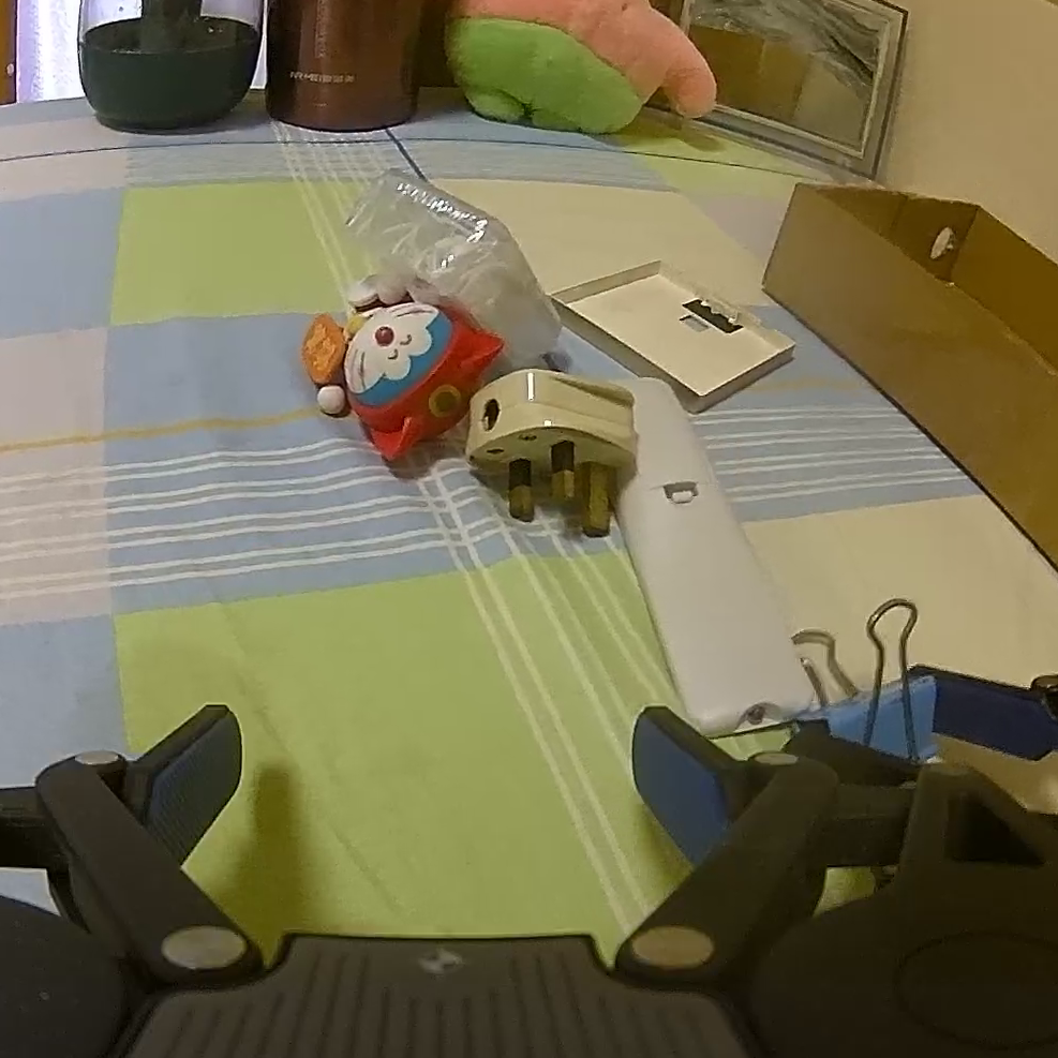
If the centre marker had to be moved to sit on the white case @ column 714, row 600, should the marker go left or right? right
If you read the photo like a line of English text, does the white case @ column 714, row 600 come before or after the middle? after
